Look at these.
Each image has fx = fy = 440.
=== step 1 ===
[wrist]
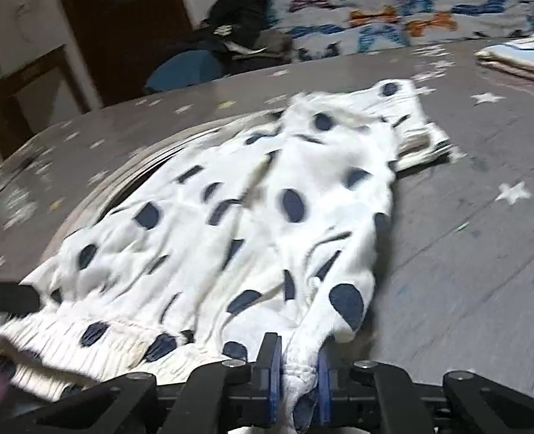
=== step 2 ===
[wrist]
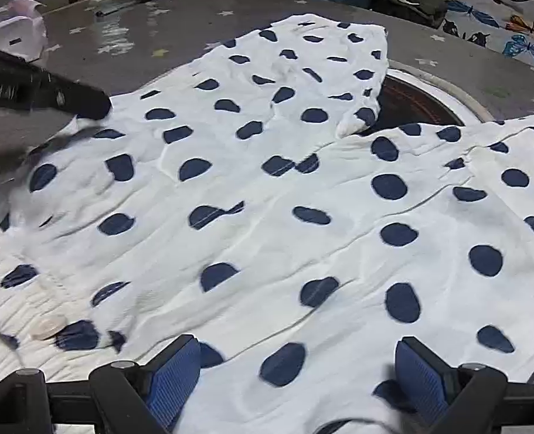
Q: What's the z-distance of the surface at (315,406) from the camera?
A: From the look of it, the surface at (315,406) is 16.0cm from the camera.
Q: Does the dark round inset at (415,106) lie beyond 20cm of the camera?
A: yep
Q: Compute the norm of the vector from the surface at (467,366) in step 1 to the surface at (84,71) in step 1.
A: The 3D distance between the surface at (467,366) in step 1 and the surface at (84,71) in step 1 comes to 301.9cm.
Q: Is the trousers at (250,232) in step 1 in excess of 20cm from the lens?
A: yep
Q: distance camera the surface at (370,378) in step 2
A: In camera coordinates, the surface at (370,378) in step 2 has a depth of 16.8cm.
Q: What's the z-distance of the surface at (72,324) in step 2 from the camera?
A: The surface at (72,324) in step 2 has a depth from the camera of 17.4cm.
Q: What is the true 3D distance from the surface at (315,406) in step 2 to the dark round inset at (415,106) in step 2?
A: The segment joining the surface at (315,406) in step 2 and the dark round inset at (415,106) in step 2 has a length of 29.9cm.
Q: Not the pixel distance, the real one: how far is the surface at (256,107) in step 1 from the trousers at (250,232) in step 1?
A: From the surface at (256,107) in step 1 to the trousers at (250,232) in step 1 it is 31.5cm.
